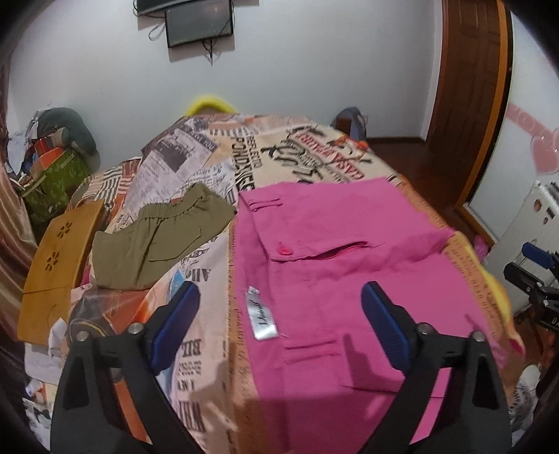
Need to know how much deeper the spot at pixel (305,107) is than the spot at pixel (248,164).
34.7 inches
Could you estimate how far the spot at pixel (457,251) is from the camera?
11.4 inches
For this image, determine the depth of the spot at pixel (397,326).
2.8 inches
